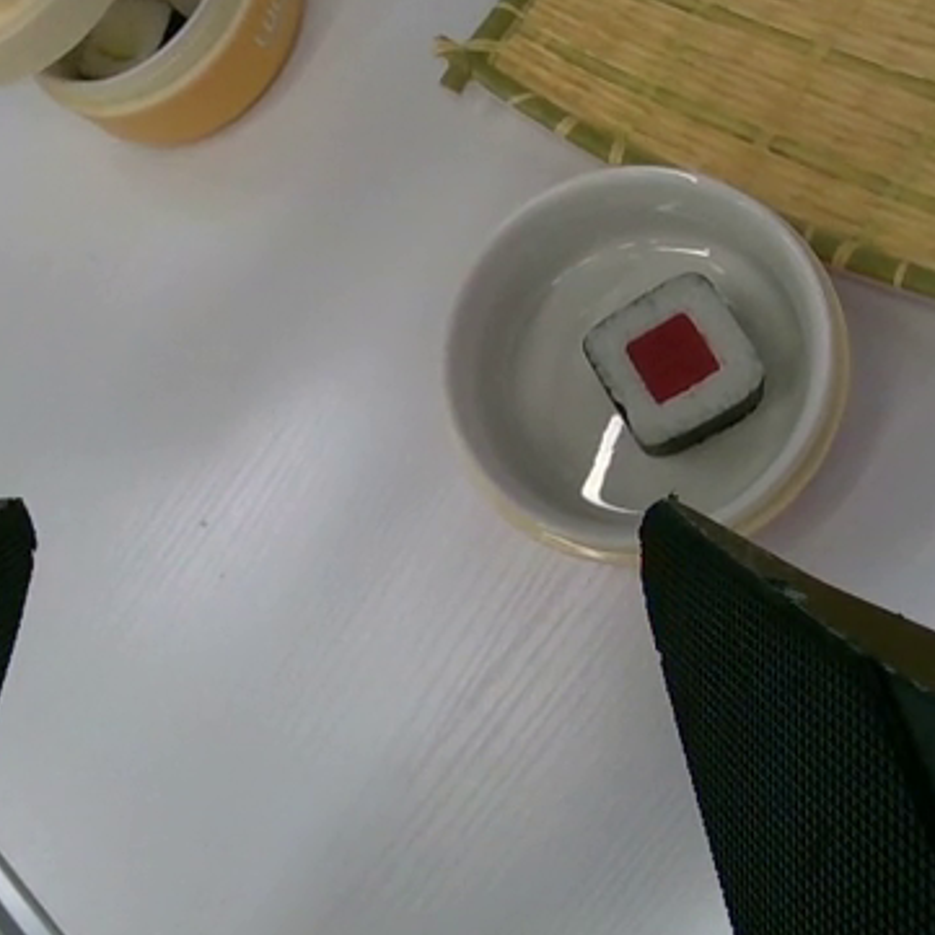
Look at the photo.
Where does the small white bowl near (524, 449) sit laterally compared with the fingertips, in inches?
2.3 inches to the right
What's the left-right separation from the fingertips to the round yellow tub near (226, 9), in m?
0.043 meters to the left
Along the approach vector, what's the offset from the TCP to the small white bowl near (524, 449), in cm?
11.0 centimeters
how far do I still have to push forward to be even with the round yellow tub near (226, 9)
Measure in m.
0.266 meters
